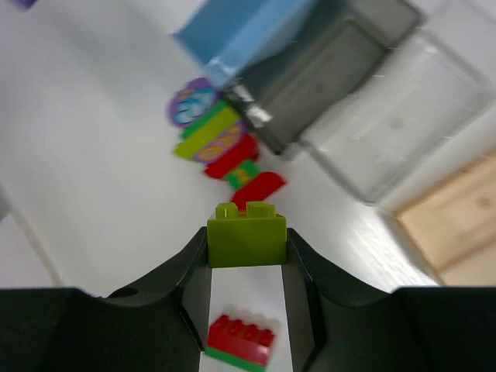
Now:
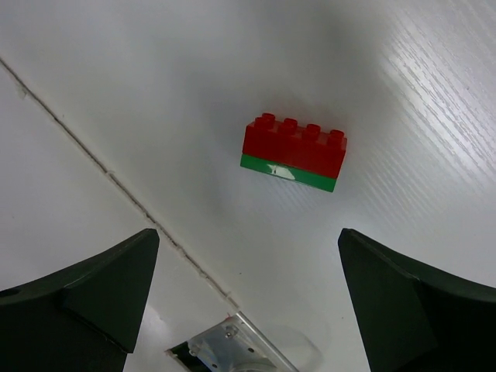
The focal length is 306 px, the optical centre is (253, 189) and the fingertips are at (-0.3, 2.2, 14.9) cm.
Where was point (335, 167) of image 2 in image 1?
[265, 359]
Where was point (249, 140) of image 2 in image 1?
[210, 337]
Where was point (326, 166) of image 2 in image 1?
[259, 357]
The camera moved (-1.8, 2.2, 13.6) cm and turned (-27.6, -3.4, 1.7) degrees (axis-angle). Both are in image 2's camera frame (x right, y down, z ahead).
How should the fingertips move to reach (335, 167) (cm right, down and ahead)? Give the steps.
Same point in image 1: (265, 359)
Lens distortion: small
Corrected for the turn = (265, 359) rotated by (27.6, 3.4, -1.7) degrees = (283, 196)
Parallax in x = 283 − 335 = -52 px
Pixels from centre = 283 − 253 = 30 px
Depth = (focal length × move right − pixels from centre × move ahead) ÷ parallax = (306 × (-1.8) − 30 × 13.6) ÷ (-52) = (-550.8 − 408) ÷ (-52) = -958.8 ÷ (-52) = 18.4 cm
Right of the camera = (x − centre x) × depth ÷ focal length = (335 − 253) × 18.4 ÷ 306 = 4.9 cm
Down from the camera = (y − centre y) × depth ÷ focal length = (167 − 189) × 18.4 ÷ 306 = -1.3 cm
From the fingertips = (right, down, depth) − fingertips = (4.9, -1.3, 18.4) − (-0.3, 2.2, 14.9) = (5.2, -3.5, 3.5) cm
Would the fingertips close on that exact spot? no
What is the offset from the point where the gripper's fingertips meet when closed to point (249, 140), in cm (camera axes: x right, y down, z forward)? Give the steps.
Same point in image 1: (210, 337)
Lens distortion: small
Corrected for the turn = (210, 337) rotated by (27.6, 3.4, -1.7) degrees = (234, 180)
Parallax in y = 180 − 140 = 40 px
Pixels from centre = 180 − 189 = -9 px
Depth = (focal length × move down − pixels from centre × move ahead) ÷ parallax = (306 × 2.2 − (-9) × 13.6) ÷ 40 = (673.2 − (-122.4)) ÷ 40 = 795.6 ÷ 40 = 19.9 cm
Right of the camera = (x − centre x) × depth ÷ focal length = (249 − 253) × 19.9 ÷ 306 = -0.3 cm
Down from the camera = (y − centre y) × depth ÷ focal length = (140 − 189) × 19.9 ÷ 306 = -3.2 cm
From the fingertips = (right, down, depth) − fingertips = (-0.3, -3.2, 19.9) − (-0.3, 2.2, 14.9) = (0.0, -5.4, 5.0) cm
Would the fingertips close on that exact spot? no
